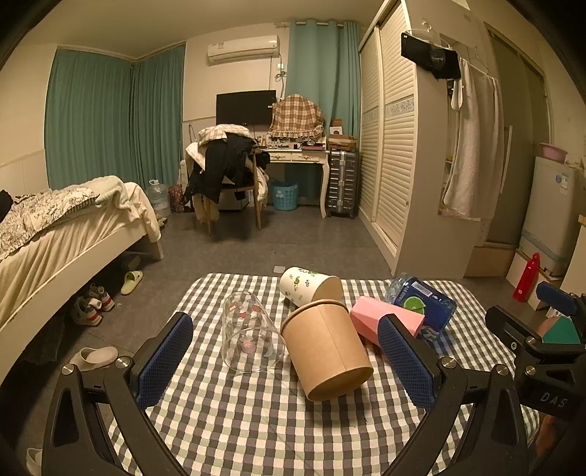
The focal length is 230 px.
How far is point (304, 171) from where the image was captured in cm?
241.4

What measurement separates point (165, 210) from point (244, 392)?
2.553 m

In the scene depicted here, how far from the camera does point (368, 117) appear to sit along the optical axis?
1.840 metres

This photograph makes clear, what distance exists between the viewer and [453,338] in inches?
10.26

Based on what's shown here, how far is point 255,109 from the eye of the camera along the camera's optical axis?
2.190 meters

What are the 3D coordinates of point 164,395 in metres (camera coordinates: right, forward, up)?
(-0.135, 0.188, -0.164)

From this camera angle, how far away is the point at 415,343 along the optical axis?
7.6 centimetres

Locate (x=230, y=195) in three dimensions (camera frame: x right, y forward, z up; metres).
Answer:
(-0.557, 2.248, 0.564)

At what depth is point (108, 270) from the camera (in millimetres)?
1301

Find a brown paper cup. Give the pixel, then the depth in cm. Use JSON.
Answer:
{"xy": [324, 352], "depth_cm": 19.0}

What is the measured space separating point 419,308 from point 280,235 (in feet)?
5.377

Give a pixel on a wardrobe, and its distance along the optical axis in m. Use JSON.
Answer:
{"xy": [396, 147], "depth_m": 1.331}

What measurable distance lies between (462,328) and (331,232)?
1.695 m

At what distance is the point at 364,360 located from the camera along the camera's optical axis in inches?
7.24

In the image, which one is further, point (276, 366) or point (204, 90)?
point (204, 90)

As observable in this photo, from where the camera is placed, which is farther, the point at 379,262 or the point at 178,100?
the point at 178,100

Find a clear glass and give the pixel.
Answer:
[251,331]

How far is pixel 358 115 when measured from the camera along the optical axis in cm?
211.1

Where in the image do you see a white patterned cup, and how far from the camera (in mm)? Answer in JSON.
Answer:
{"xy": [310, 286], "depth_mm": 302}

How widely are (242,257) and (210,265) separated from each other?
23.0 centimetres

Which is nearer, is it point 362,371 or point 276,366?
point 362,371

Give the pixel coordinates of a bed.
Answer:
[55,234]

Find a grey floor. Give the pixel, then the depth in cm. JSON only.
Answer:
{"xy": [293, 238], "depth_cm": 182.6}
